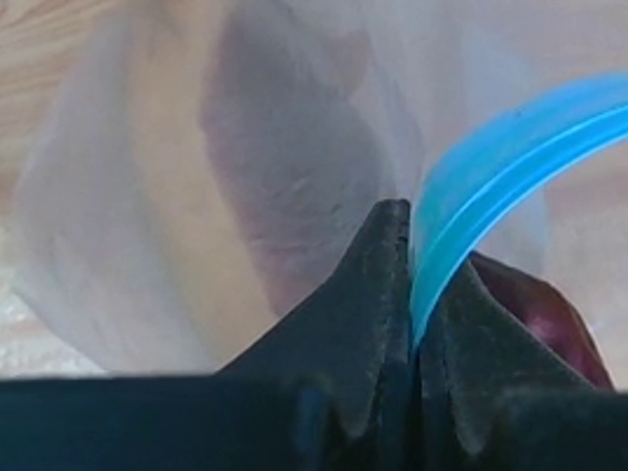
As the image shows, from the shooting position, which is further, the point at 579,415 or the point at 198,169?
the point at 198,169

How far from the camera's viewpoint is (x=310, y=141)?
0.355 m

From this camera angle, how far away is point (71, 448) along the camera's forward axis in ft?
0.116

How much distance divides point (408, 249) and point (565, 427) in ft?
0.290

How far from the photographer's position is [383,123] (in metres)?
0.355

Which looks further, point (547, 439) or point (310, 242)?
point (310, 242)

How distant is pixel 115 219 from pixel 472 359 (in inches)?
11.34

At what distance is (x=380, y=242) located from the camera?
12.5 centimetres

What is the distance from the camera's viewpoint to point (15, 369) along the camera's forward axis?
36.3 centimetres

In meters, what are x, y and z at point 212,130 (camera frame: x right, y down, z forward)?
(-0.039, -0.041, 0.356)

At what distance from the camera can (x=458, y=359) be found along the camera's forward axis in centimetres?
8.6

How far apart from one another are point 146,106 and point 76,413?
330 mm

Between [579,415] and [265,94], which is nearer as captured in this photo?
[579,415]

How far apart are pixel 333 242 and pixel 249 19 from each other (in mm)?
92

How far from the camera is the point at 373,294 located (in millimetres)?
105

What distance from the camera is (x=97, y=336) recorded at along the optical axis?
36.2 cm

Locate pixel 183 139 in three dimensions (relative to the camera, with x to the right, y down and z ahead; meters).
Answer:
(-0.049, -0.037, 0.356)

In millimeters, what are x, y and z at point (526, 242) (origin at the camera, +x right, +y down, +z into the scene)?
(86, 3, 367)

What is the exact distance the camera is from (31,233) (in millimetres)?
358

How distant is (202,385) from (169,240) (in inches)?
12.85
